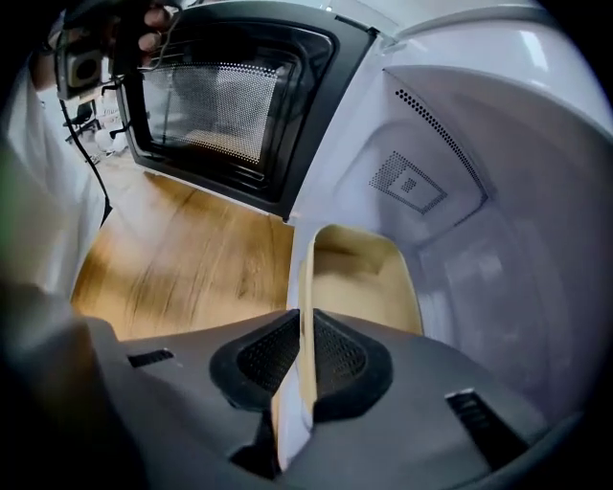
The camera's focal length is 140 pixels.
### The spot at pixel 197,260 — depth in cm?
about 15.7 centimetres

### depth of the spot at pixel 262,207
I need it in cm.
about 19.4 centimetres

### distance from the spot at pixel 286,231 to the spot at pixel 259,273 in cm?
about 7.7 centimetres

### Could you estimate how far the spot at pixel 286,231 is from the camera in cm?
about 22.0 centimetres

